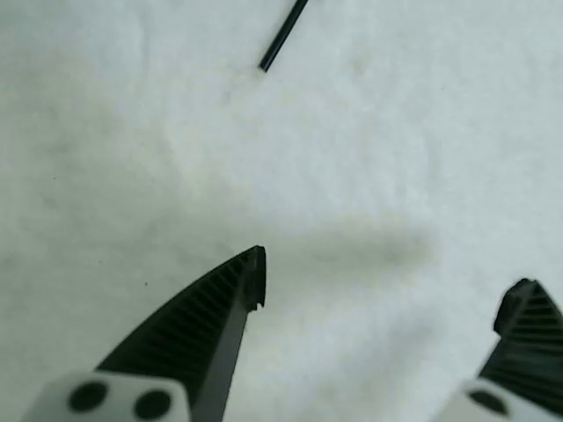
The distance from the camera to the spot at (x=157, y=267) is 14 cm.
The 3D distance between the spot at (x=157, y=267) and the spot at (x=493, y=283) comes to 12 cm.
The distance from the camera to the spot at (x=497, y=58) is 14 cm.
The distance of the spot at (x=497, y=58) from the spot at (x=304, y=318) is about 11 cm.
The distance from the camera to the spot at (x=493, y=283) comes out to 14 cm.
